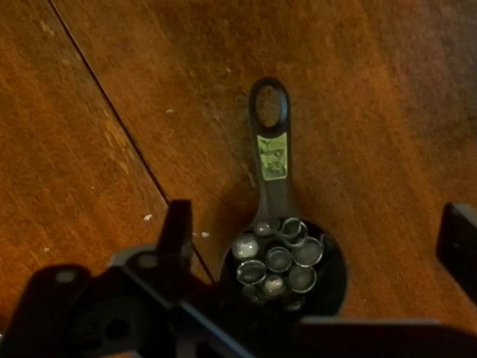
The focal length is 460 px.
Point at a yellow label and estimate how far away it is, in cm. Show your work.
Pixel: (272, 147)
Edge pixels: (272, 138), (275, 179)
Size in pixels = √((275 − 272)² + (179 − 138)²) = 41 px
True size ≈ 2.3 cm
Distance = focal length × true size ÷ size in pixels = 460 × 2.3 ÷ 41 = 25.8 cm
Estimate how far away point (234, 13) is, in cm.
27.1
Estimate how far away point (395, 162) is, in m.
0.306
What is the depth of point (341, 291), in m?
0.298
